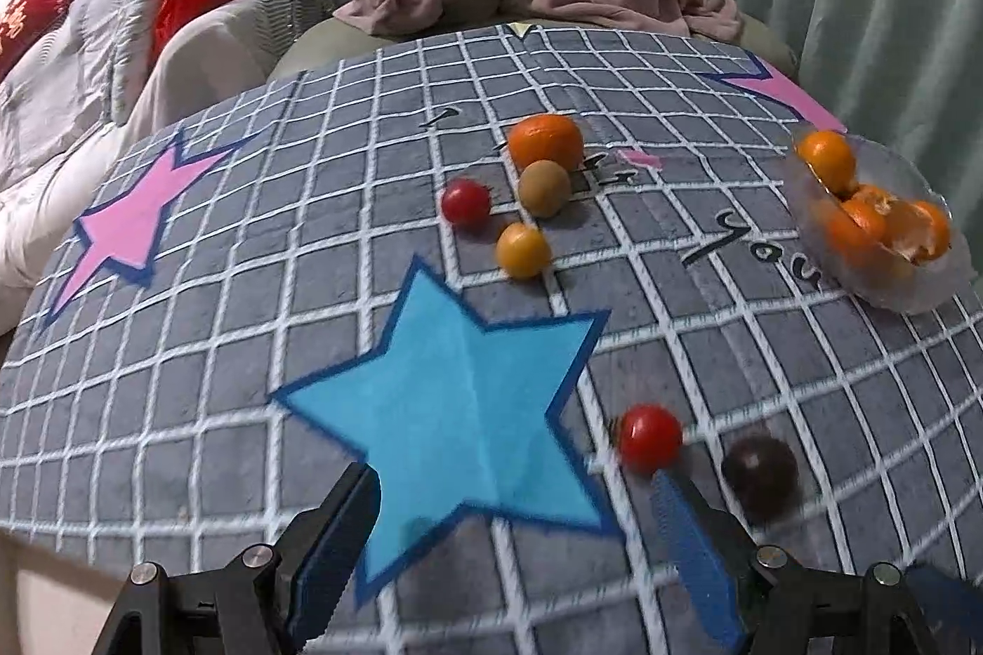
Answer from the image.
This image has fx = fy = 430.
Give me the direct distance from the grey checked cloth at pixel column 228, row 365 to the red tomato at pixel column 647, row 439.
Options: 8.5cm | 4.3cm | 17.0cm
17.0cm

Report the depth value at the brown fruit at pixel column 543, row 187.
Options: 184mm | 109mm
184mm

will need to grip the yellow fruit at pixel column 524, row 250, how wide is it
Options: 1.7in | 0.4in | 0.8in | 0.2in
0.8in

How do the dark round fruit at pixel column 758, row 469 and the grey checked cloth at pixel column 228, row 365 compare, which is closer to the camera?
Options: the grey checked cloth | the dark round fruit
the dark round fruit

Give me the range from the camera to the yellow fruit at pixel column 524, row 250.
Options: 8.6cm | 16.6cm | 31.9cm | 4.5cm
16.6cm

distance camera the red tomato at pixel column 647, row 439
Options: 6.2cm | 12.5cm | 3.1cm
12.5cm

